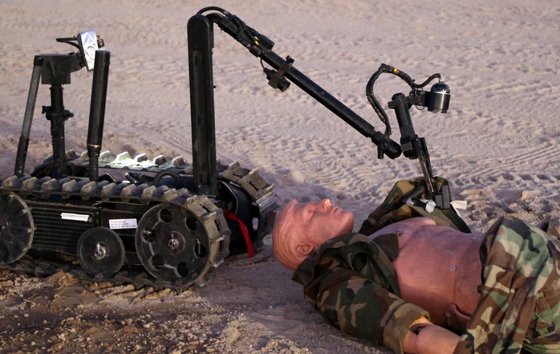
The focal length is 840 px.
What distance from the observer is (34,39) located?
13.3m

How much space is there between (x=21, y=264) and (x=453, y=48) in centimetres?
803

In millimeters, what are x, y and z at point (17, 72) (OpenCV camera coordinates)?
(-3677, -1458, 11968)

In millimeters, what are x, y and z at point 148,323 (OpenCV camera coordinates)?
(-805, 897, 5147)

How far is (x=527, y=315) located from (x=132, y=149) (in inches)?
229

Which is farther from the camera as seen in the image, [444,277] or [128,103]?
[128,103]

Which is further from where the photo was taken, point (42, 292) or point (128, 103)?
point (128, 103)

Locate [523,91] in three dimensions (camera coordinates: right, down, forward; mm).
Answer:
(3026, -1068, 10391)

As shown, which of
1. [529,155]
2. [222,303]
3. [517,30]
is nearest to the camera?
[222,303]

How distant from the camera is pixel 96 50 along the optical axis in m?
5.83

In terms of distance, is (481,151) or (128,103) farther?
(128,103)

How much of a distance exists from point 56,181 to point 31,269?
65 cm

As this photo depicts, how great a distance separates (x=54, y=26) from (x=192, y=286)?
9342 millimetres

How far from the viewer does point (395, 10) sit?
48.0ft

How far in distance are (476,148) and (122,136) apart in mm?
3879

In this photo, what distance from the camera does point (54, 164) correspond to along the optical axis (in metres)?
6.42

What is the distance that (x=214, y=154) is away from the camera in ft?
19.2

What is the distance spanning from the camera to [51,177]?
20.0 feet

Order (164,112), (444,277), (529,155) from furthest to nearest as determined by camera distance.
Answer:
1. (164,112)
2. (529,155)
3. (444,277)

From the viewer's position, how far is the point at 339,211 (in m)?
5.16

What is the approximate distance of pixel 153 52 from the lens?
12.6 m

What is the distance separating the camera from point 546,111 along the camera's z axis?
9.72 metres

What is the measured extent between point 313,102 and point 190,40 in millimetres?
5057
